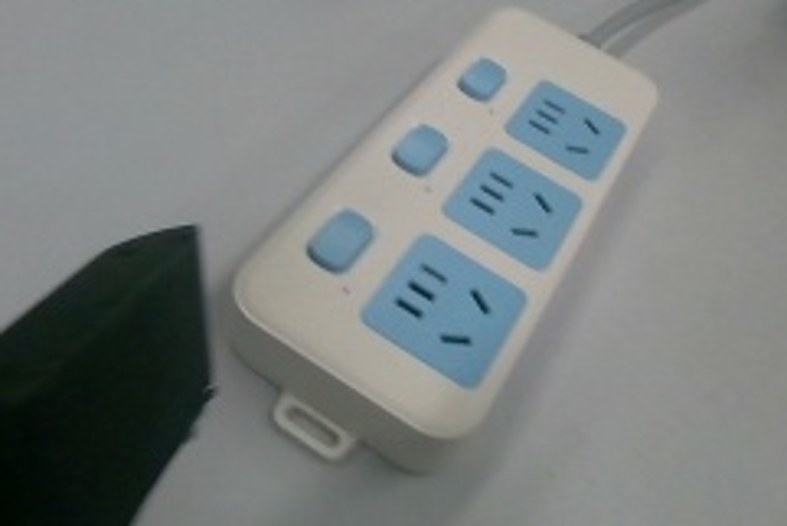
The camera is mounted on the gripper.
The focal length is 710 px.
What would you say the width of the strip is?
0.07 meters.
Depth of the strip from the viewer?
0.20 meters.
